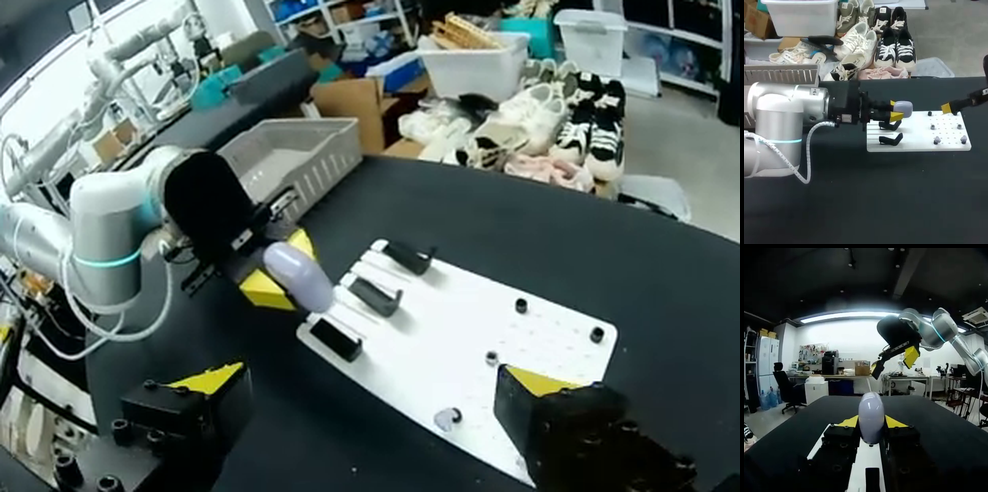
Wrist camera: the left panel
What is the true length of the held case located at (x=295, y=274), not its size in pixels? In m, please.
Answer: 0.057m
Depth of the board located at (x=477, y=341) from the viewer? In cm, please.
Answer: 28.9cm
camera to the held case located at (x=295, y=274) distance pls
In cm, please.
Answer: 20.0cm
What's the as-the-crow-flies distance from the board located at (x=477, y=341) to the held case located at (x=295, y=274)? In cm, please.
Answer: 18.2cm
